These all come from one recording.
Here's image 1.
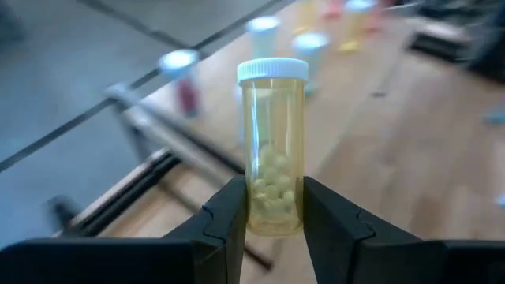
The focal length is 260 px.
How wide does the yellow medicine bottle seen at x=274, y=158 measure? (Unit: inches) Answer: 0.9 inches
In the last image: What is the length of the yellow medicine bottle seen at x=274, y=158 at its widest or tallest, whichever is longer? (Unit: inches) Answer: 2.6 inches
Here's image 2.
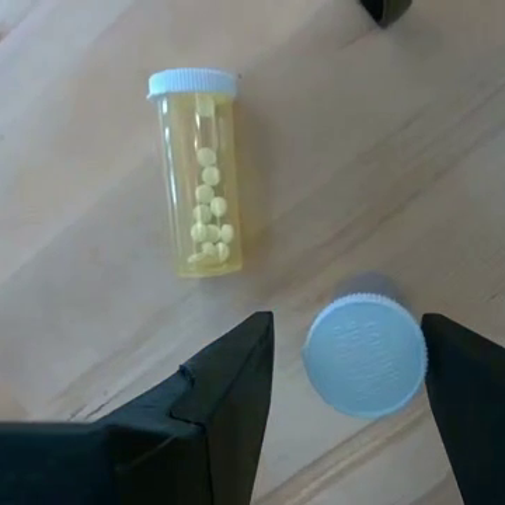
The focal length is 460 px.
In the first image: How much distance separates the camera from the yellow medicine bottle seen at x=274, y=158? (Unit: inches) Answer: 3.7 inches
